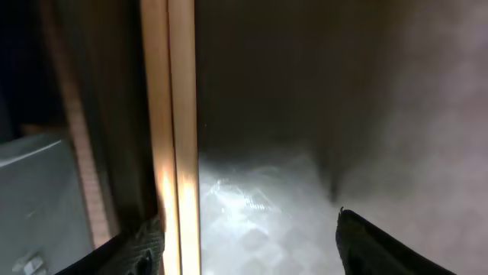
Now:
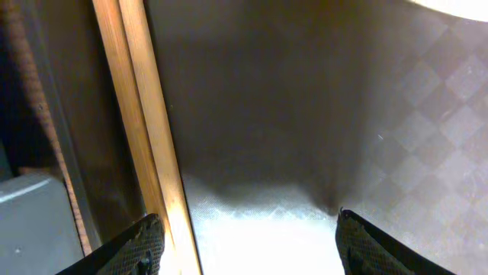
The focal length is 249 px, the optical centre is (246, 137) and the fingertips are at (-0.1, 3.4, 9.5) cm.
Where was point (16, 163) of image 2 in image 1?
[18, 121]
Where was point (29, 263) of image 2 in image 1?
[40, 226]
